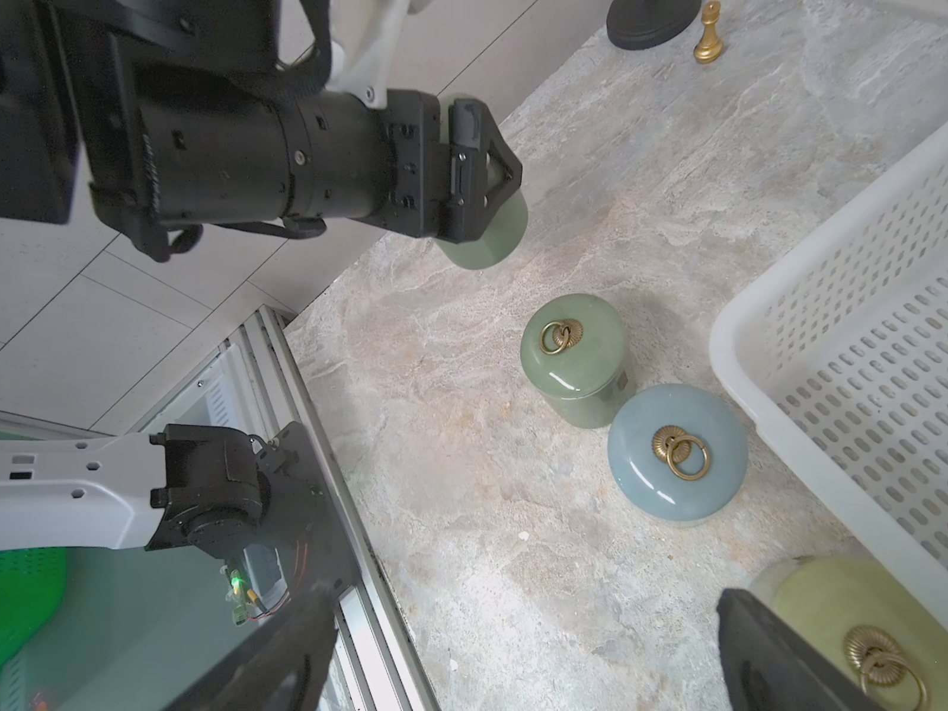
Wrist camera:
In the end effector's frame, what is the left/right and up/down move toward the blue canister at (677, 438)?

Right 0.088 m and down 0.049 m.

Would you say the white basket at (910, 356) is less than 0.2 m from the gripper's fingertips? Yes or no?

No.

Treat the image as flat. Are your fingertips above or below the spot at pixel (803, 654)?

Above.

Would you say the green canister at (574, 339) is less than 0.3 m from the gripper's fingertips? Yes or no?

Yes.

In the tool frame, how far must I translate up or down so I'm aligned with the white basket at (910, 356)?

Down 0.031 m.

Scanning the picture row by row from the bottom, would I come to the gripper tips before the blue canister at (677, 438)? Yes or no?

Yes.

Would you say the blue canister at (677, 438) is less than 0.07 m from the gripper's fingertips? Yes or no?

No.

